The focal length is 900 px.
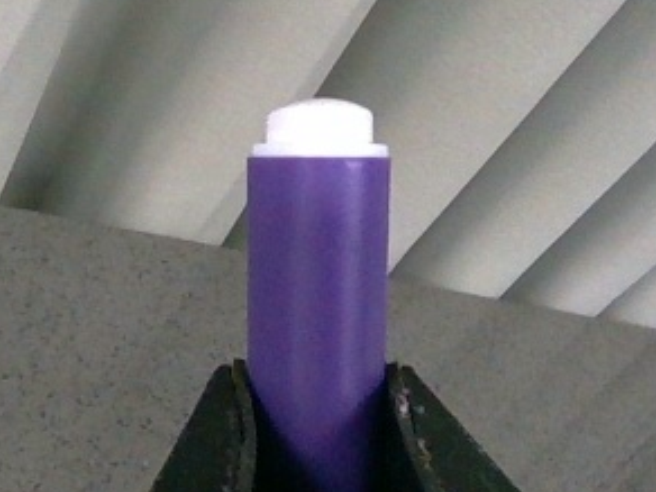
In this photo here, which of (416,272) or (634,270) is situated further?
(634,270)

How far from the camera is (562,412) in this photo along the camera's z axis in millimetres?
572

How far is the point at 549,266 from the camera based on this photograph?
65.6cm

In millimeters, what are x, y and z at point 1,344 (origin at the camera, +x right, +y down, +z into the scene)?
(-134, 41, 356)

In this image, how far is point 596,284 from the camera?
68.4 centimetres

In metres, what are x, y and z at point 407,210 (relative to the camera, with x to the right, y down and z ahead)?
(0.045, -0.021, 0.528)

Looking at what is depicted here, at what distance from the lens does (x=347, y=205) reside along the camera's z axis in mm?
90

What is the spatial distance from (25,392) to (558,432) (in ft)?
1.09

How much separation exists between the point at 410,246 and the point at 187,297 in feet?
0.52

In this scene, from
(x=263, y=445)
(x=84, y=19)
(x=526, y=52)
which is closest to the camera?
(x=263, y=445)

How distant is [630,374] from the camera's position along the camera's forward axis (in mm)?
665

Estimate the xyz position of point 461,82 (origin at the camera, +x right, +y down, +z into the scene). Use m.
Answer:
(0.069, -0.086, 0.477)

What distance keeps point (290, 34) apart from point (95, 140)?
11.9 centimetres

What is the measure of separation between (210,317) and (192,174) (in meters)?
0.07

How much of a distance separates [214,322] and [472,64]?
0.19 m

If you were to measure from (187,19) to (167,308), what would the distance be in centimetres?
14.0

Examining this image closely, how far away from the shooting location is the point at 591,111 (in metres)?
0.54

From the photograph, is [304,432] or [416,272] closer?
[304,432]

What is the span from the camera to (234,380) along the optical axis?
9.4cm

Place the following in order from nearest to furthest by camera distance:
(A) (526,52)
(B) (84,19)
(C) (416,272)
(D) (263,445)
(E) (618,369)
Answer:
(D) (263,445) → (B) (84,19) → (A) (526,52) → (C) (416,272) → (E) (618,369)

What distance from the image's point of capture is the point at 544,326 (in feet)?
2.13

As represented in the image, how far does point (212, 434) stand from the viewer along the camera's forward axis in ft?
0.28

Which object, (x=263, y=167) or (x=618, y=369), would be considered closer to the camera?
(x=263, y=167)
